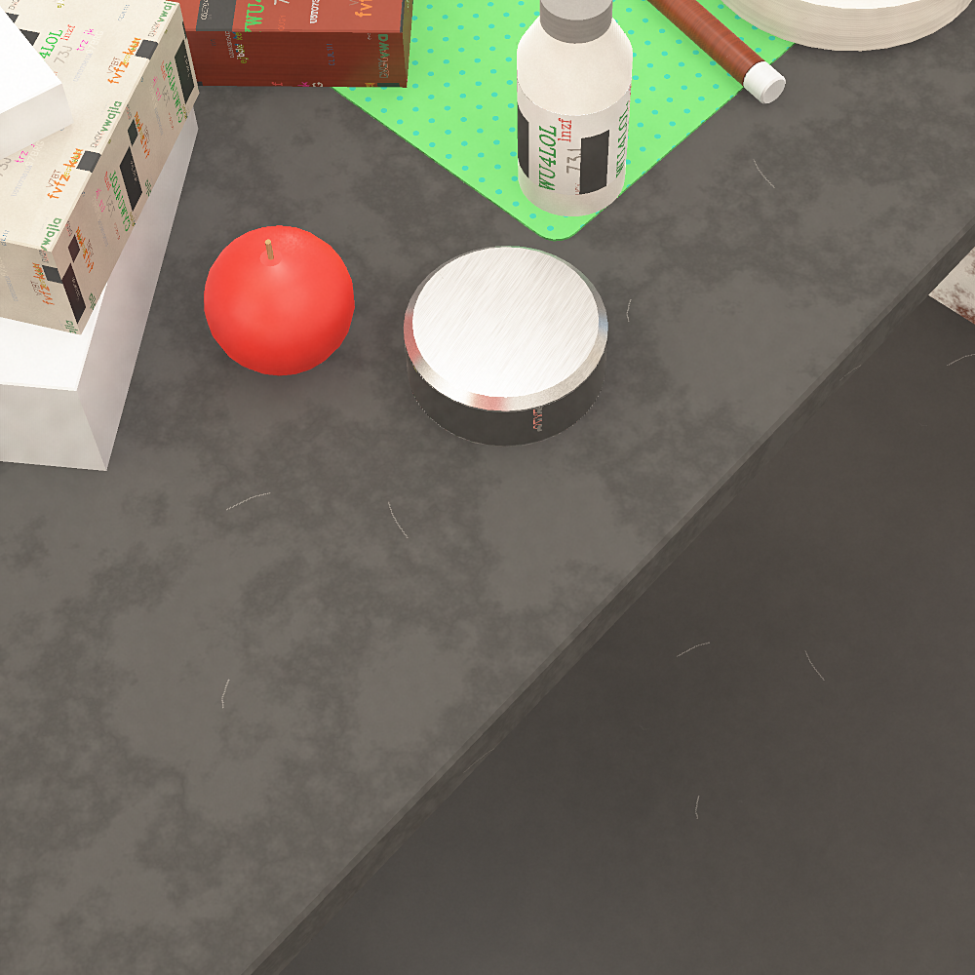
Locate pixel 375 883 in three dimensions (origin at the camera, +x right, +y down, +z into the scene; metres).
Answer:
(-0.087, 0.310, 1.431)

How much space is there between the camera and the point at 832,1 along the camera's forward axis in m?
0.848

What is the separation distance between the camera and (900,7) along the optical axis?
0.850 meters

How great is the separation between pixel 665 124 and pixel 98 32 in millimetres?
268

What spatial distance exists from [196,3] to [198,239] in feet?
0.379

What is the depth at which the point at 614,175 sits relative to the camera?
81.6cm

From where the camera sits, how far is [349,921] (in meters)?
1.416

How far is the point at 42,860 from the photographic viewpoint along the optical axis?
2.212ft

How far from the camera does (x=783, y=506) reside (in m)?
1.602

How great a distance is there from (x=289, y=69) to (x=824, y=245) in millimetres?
263

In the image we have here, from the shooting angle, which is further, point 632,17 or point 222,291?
point 632,17

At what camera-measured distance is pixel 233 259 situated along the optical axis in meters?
0.750

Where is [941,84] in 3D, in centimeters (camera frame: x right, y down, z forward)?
(21.5, -19.1, 86.6)

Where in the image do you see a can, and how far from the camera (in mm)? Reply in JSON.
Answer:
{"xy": [506, 345], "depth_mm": 748}

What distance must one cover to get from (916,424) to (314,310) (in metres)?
1.009

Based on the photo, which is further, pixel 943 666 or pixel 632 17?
pixel 943 666

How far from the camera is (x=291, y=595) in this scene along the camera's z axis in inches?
28.73

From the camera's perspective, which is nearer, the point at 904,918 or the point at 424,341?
the point at 424,341
